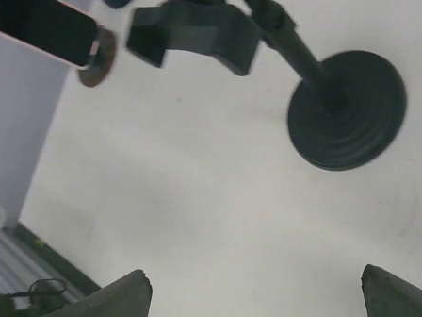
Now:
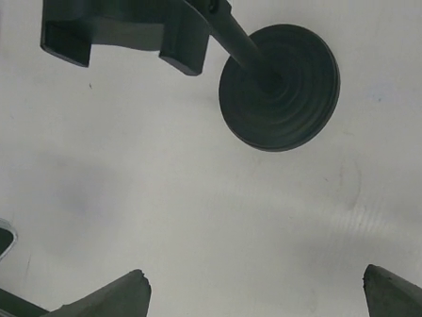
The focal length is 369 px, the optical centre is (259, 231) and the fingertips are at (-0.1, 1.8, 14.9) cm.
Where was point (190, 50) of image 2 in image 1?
[238, 49]
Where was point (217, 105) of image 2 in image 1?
[285, 122]
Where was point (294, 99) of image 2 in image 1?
[357, 121]
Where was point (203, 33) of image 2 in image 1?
[252, 36]
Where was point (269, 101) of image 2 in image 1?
[333, 121]
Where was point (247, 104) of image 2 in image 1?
[311, 123]
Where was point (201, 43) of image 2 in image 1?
[248, 45]
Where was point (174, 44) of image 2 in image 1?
[223, 43]
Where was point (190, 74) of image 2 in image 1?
[239, 73]
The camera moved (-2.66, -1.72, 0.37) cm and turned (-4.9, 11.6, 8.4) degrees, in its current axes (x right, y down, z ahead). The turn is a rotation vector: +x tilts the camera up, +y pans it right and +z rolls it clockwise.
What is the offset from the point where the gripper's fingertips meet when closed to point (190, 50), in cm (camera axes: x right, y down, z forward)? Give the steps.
In image 1: (238, 49)
Lens distortion: small
With the camera's turn undone = (238, 49) rotated by (4.9, -11.6, -8.4) degrees = (127, 11)
Parallax in x = 127 - 190 = -63 px
Pixels from centre = 127 - 259 = -132 px
Depth = (focal length * move right - pixels from centre * move ahead) / parallax = (369 * (-2.66) - (-132) * 0.37) / (-63) = (-981.54 - (-48.84)) / (-63) = -932.7 / (-63) = 14.8 cm
Right of the camera = (x - centre x) * depth / focal length = (190 - 259) * 14.8 / 369 = -2.8 cm
Down from the camera = (y - centre y) * depth / focal length = (50 - 231) * 14.8 / 369 = -7.3 cm
Offset = (right, down, depth) - fingertips = (-2.8, -7.3, 14.8) - (-0.1, 1.8, 14.9) = (-2.7, -9.1, -0.1) cm
Between the fingers? no
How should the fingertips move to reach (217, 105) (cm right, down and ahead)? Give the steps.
In image 1: (285, 122)
Lens distortion: small
With the camera's turn undone = (285, 122) rotated by (4.9, -11.6, -8.4) degrees = (190, 88)
Parallax in x = 190 - 217 = -27 px
Pixels from centre = 190 - 259 = -69 px
Depth = (focal length * move right - pixels from centre * move ahead) / parallax = (369 * (-2.66) - (-69) * 0.37) / (-27) = (-981.54 - (-25.53)) / (-27) = -956.01 / (-27) = 35.4 cm
Right of the camera = (x - centre x) * depth / focal length = (217 - 259) * 35.4 / 369 = -4.0 cm
Down from the camera = (y - centre y) * depth / focal length = (105 - 231) * 35.4 / 369 = -12.1 cm
Offset = (right, down, depth) - fingertips = (-4.0, -12.1, 35.4) - (-0.1, 1.8, 14.9) = (-3.9, -13.9, 20.5) cm
Between the fingers? no
